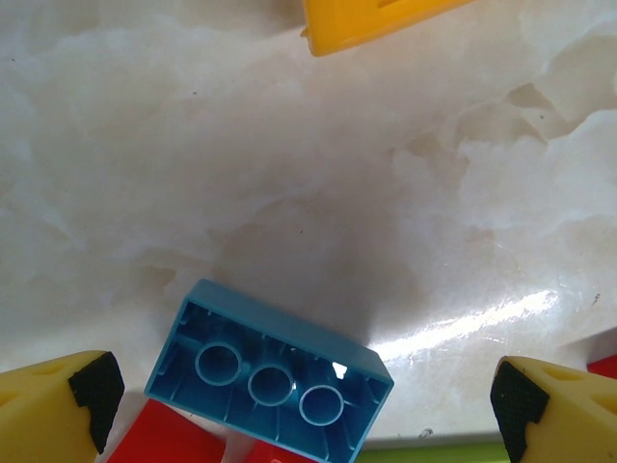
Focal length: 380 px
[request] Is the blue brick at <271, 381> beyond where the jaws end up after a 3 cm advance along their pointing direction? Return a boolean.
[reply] false
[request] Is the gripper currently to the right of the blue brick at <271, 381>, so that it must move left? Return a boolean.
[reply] true
